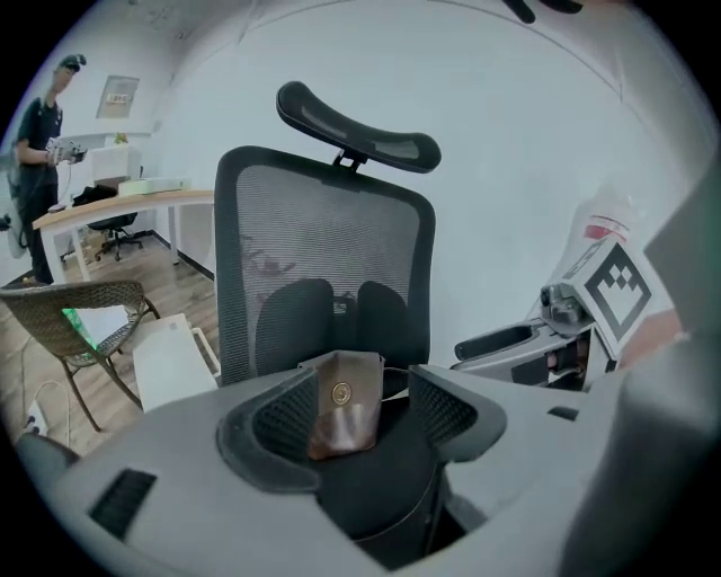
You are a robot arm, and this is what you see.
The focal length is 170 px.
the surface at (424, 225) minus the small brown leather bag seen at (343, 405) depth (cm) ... 17.3
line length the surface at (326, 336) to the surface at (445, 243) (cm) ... 57.5
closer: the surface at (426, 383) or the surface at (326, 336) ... surface at (426, 383)
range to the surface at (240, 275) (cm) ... 23.5
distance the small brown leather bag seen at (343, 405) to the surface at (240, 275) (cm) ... 28.3
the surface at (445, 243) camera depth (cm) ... 62.4
